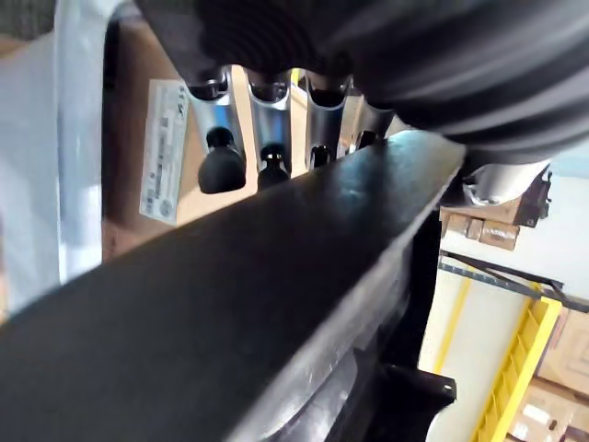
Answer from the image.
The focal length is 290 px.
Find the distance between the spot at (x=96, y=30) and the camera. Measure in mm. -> 239 millimeters
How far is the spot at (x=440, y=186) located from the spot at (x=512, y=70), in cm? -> 3.7 centimeters
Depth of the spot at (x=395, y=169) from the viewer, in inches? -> 3.4 inches
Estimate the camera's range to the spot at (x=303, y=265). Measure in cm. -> 4.9 centimeters
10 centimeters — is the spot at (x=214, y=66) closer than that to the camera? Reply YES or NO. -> YES
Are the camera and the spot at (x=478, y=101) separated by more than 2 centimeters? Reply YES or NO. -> YES
